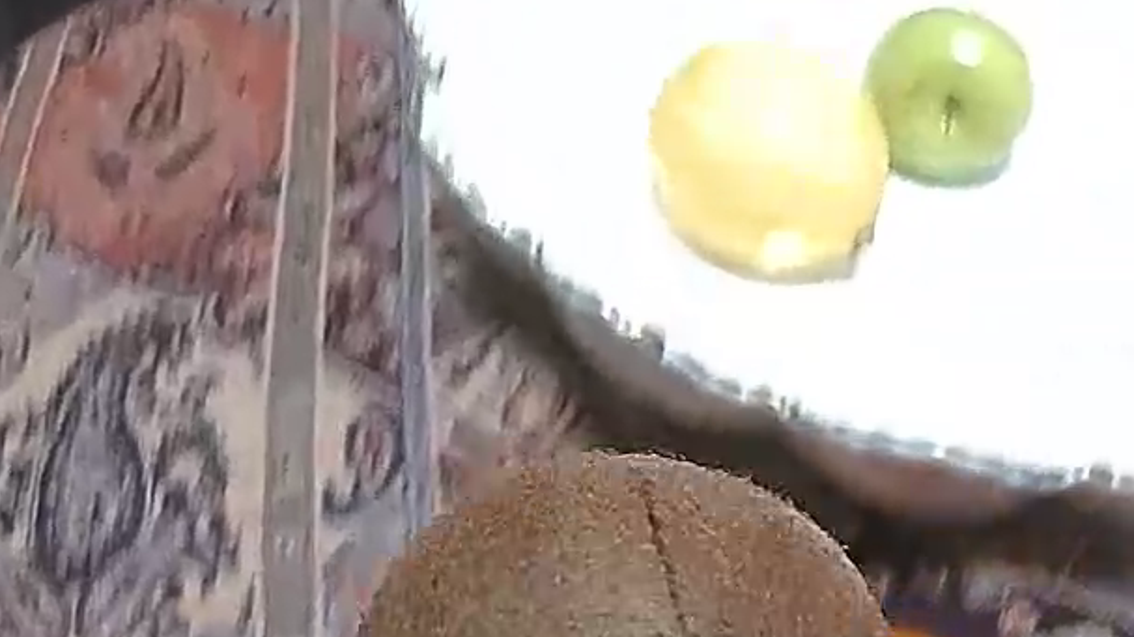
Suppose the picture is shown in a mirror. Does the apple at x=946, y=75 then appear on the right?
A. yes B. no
B. no
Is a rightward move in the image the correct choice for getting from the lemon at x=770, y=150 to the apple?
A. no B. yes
B. yes
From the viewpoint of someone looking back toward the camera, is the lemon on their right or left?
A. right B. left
B. left
